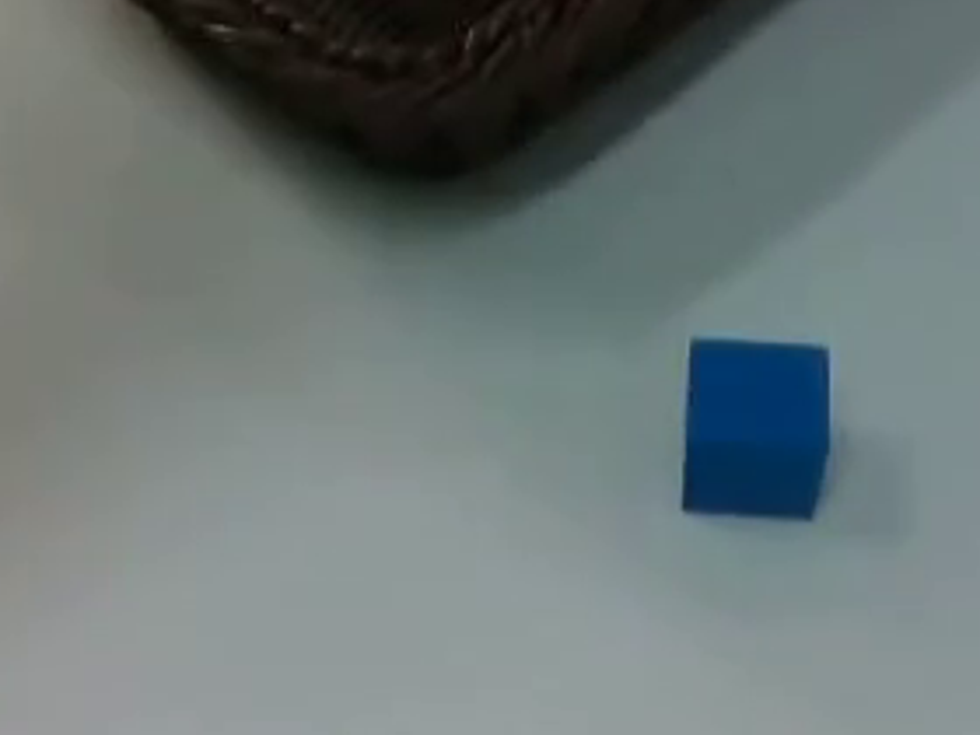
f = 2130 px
Q: To keep the block at column 757, row 397 in the shot while discarding one half, right or left, which half goes?
A: left
Q: Would the NumPy slice img[:, :img.shape[1] // 2] include the block at column 757, row 397?
A: no
